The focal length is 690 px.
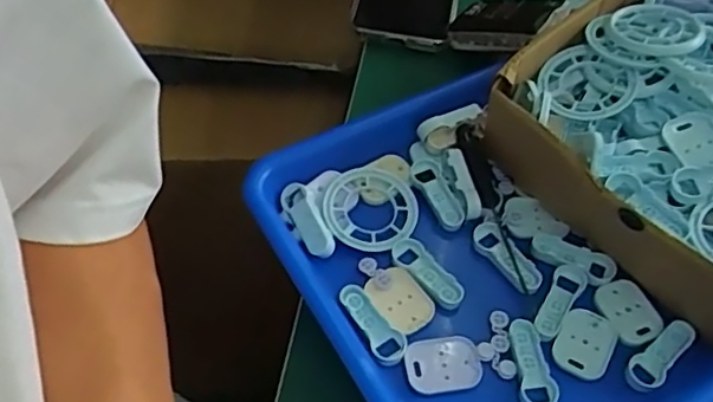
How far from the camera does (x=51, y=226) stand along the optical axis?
0.287m

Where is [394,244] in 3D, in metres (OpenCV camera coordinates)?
(0.023, 0.026, 0.413)

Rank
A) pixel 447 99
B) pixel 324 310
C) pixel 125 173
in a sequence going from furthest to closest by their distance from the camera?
1. pixel 447 99
2. pixel 324 310
3. pixel 125 173

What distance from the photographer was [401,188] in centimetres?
43.4

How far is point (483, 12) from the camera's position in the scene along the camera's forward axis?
51.2 cm

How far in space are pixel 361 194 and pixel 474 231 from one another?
75 mm

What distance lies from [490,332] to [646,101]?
0.165 metres

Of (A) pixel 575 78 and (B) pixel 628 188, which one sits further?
(A) pixel 575 78

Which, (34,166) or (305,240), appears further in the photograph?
(305,240)

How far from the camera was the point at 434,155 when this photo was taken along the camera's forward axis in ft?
1.465

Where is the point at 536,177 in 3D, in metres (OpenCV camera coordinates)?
(0.109, -0.014, 0.416)

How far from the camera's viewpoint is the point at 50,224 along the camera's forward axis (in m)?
0.287

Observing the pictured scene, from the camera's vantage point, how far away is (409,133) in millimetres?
459

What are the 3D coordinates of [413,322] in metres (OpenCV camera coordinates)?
(0.032, 0.068, 0.386)

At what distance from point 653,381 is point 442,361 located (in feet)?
0.368

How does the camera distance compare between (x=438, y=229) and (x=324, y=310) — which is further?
(x=438, y=229)

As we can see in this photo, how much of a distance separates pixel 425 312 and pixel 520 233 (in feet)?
0.267

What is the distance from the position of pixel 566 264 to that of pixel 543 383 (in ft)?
0.248

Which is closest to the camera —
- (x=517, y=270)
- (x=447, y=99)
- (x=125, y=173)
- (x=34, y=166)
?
(x=34, y=166)

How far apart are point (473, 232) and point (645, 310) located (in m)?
0.106

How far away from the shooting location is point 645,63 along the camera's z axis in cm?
40.0

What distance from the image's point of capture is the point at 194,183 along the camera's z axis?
699 mm

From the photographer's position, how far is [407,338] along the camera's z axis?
0.378 metres
